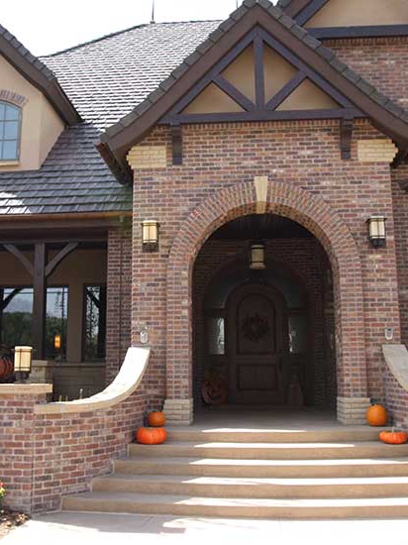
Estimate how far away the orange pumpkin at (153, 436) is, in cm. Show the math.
Opposite edges: (135, 435), (167, 436)
Physical size ~ 39.7 cm
Apparent size = sqrt((167 - 135)**2 + (436 - 435)**2) = 32 px
Focal length ~ 580 px
Depth = focal length * physical size / apparent size = 580 * 39.7 / 32 = 719.6 cm
